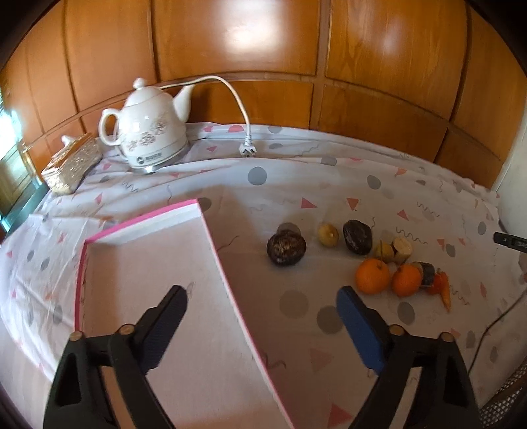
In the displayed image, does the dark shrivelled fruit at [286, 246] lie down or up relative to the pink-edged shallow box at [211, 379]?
up

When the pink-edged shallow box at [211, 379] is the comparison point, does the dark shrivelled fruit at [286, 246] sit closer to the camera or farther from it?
farther

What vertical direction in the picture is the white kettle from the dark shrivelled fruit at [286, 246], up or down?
up

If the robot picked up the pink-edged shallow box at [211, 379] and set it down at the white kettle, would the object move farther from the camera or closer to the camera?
farther

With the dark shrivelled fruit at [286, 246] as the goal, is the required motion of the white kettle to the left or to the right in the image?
right

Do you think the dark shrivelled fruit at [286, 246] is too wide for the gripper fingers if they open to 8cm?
nope

